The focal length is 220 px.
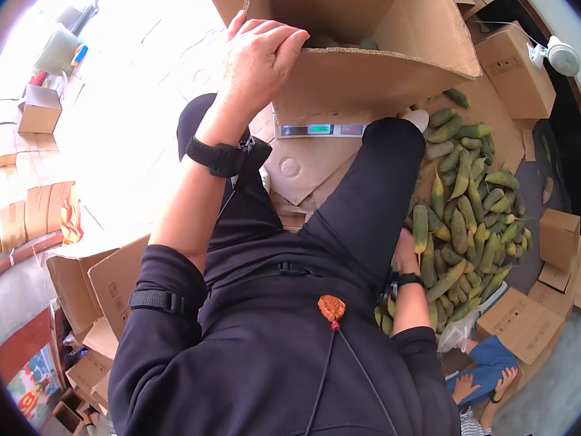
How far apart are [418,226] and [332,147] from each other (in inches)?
16.86

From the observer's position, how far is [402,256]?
484 millimetres

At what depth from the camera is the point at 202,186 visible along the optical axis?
0.226 m

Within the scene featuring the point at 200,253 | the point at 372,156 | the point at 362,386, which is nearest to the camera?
the point at 362,386

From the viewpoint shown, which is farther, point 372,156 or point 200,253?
point 372,156

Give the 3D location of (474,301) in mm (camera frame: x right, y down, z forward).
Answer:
(951, 441, 809)

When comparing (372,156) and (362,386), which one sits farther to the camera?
(372,156)

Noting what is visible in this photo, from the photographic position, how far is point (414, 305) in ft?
1.258

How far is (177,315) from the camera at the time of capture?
18.1 cm

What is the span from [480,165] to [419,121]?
1.260 ft

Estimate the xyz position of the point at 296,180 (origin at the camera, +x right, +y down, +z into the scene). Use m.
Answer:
(0.020, -0.134, 0.783)

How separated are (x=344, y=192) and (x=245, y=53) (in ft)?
0.985

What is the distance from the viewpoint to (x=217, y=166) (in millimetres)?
222

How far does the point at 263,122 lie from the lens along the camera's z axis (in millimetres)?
750

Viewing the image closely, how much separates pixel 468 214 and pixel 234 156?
35.10 inches

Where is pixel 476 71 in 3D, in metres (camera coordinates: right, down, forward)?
(0.274, -0.222, 0.189)

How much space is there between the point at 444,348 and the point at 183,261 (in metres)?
1.291

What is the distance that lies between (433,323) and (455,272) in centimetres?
23.5

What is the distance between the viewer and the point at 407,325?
353 mm

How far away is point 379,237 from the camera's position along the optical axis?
0.364 m

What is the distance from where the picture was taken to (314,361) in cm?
16.8

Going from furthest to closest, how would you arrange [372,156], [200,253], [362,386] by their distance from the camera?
[372,156] > [200,253] > [362,386]
